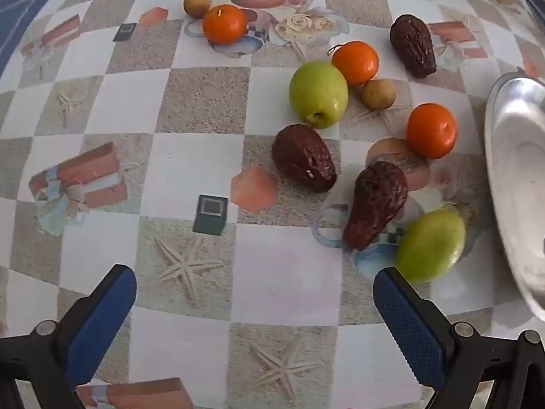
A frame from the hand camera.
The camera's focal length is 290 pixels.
Edge to edge, the brown fruit near (300,152) spans 4 centimetres.
Seen from the camera, the green fruit near (432,245) lies at a depth of 14 centimetres.
The straight-line distance between the green fruit near (432,245) and the brown fruit near (300,152) is 10 centimetres.
